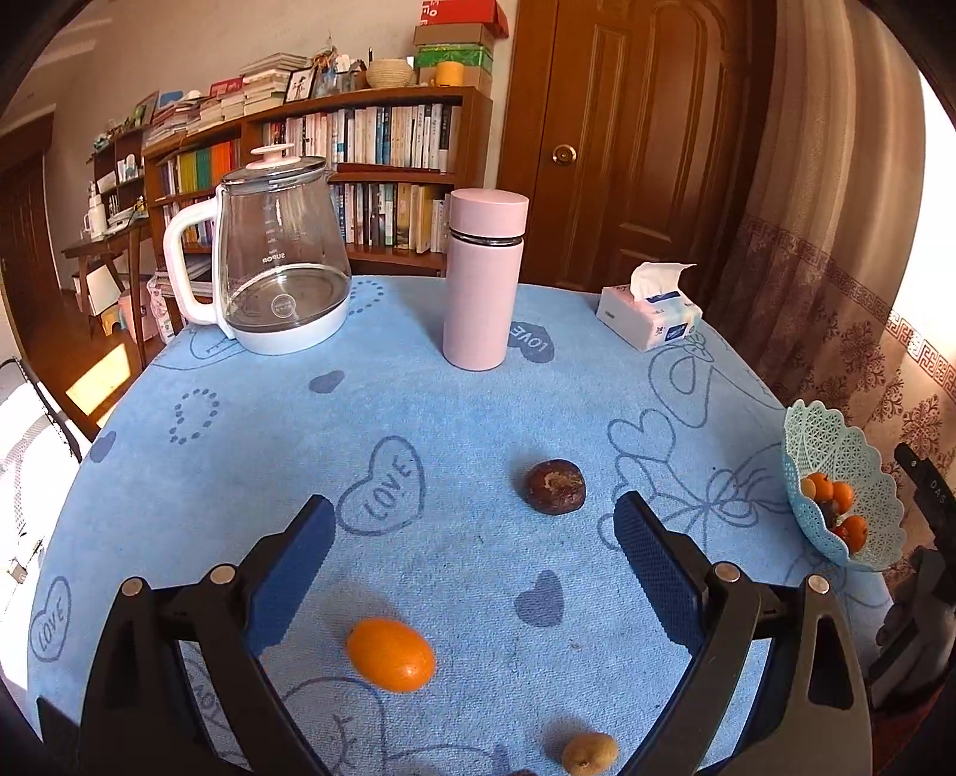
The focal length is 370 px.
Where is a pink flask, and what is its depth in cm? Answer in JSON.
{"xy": [483, 277], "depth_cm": 29.0}
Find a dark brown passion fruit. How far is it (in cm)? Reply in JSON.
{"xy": [555, 485], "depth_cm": 23.1}
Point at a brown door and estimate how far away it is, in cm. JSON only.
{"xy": [627, 137], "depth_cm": 85.1}
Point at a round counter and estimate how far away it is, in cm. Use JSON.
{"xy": [418, 394], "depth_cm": 31.0}
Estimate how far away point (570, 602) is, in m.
0.187
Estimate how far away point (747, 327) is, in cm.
76.2
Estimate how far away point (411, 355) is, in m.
0.353
